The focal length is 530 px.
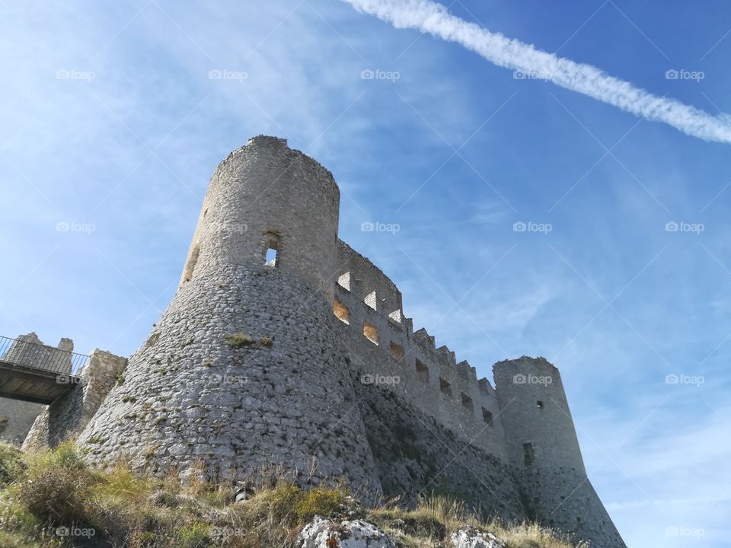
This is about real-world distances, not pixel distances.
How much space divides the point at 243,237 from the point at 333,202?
381 centimetres

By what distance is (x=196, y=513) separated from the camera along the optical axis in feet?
24.0

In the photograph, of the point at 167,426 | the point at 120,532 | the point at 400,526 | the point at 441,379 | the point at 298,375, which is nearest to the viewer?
the point at 120,532

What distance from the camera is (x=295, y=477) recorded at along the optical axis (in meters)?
9.73

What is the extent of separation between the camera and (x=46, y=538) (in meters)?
6.07

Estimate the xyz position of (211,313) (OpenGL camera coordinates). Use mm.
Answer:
(-3812, -988, -13000)

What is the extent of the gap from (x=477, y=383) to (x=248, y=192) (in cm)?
1743

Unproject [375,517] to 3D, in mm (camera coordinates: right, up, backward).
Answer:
(154, -3654, -7898)

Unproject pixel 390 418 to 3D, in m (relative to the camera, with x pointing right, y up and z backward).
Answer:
(0.82, -4.83, -17.50)

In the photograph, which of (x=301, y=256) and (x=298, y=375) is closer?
(x=298, y=375)

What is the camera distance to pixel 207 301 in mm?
13398

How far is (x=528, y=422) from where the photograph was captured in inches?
1100

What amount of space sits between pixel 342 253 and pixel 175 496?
17.2 metres

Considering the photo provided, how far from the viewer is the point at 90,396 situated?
15117mm

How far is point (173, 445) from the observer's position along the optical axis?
966 cm

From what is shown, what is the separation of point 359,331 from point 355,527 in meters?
12.7

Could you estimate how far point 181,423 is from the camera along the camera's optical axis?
10.1 metres

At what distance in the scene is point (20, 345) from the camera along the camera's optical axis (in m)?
19.4

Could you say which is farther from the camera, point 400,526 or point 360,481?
point 360,481

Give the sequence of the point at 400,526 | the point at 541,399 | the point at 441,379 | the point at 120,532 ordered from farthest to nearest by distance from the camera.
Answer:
the point at 541,399 > the point at 441,379 > the point at 400,526 > the point at 120,532

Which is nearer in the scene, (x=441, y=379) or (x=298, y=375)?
(x=298, y=375)

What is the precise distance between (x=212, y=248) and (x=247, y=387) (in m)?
5.31

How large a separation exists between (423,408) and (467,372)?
6644mm
